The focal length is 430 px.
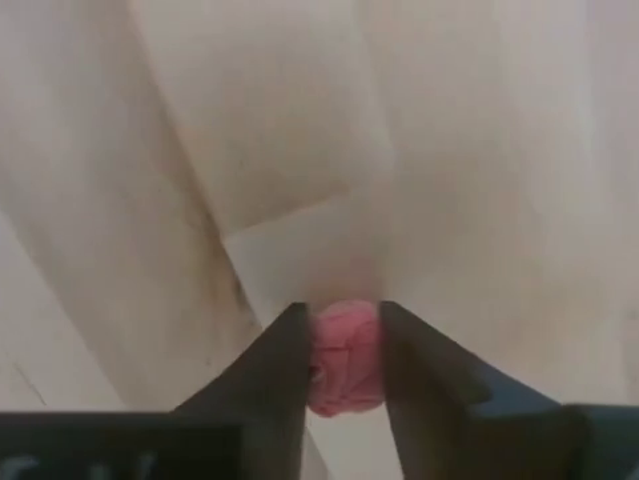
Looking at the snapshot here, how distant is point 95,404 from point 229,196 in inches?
3.20

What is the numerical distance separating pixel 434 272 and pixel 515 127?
0.044 meters

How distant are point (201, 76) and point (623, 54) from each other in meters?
0.102

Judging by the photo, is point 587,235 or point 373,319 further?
point 587,235

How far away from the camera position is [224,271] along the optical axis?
0.391 feet

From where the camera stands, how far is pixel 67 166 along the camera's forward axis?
0.346 ft

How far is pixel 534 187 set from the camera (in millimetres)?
118

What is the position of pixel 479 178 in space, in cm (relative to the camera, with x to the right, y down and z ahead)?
(4.2, -1.6, 11.5)

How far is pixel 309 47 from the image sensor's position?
0.329 feet

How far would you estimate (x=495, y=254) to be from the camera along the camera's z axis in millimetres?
124

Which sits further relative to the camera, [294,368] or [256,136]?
[256,136]

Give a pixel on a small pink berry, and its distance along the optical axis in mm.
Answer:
(345, 363), 100 mm

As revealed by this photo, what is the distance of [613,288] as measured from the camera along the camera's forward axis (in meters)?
0.131

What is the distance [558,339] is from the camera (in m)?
0.136

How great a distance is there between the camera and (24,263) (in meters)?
0.113

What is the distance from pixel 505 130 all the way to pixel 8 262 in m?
0.136

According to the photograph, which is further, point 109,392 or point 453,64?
point 109,392

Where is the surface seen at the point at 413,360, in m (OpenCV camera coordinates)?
(0.017, 0.022, 0.078)
